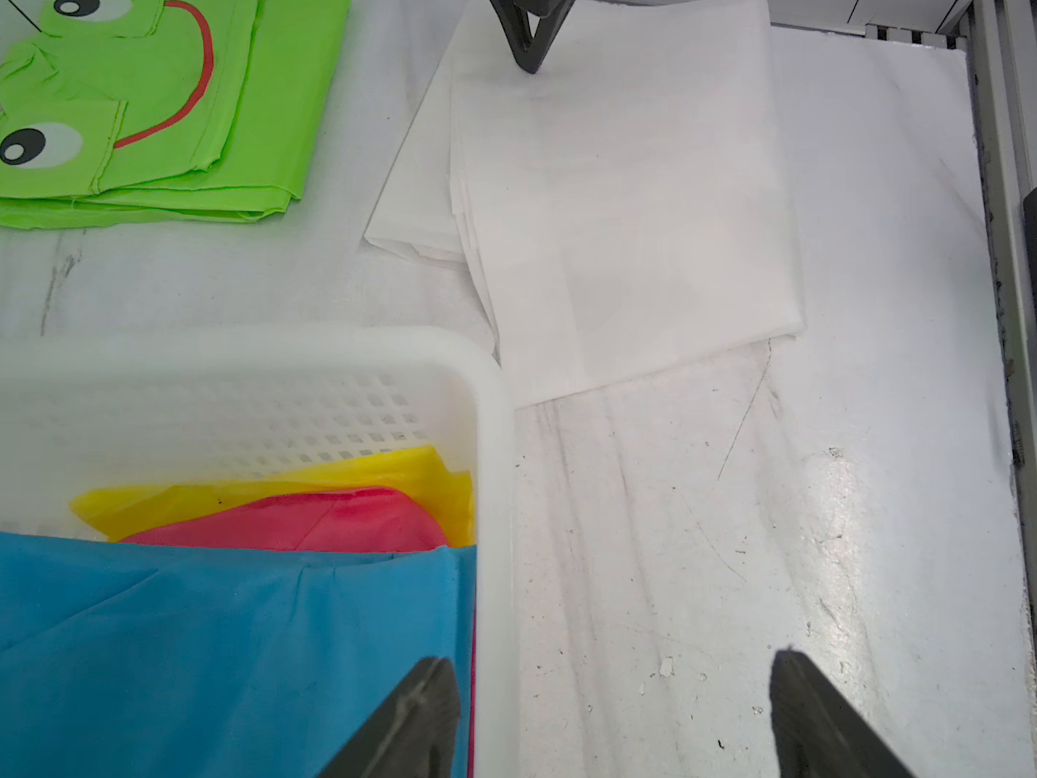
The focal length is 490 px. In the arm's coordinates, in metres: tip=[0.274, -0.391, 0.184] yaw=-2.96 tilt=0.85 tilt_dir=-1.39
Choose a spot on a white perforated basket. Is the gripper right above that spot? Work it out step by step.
White perforated basket: at (355, 381)
Spot straight below the gripper: (592, 627)
Gap right in the picture ≈ -0.099 m
Gap up in the picture ≈ 0.092 m
Picture right, in the arm's axes = (cos(yaw), sin(yaw)) = (cos(-2.96), sin(-2.96)) = (-0.984, -0.181)
Picture up, in the arm's axes = (-sin(yaw), cos(yaw)) = (0.181, -0.984)
Move = gap right · picture right + gap up · picture up = -0.099 · (-0.984, -0.181) + 0.092 · (0.181, -0.984) = (0.114, -0.073) m
New position = tip + move = (0.274, -0.391) + (0.114, -0.073) = (0.388, -0.464) m
Length of the move = √(0.114² + (-0.073)²) = 0.135 m
Lined up (within 0.02 m)? 0.135 ≥ 0.02, so no
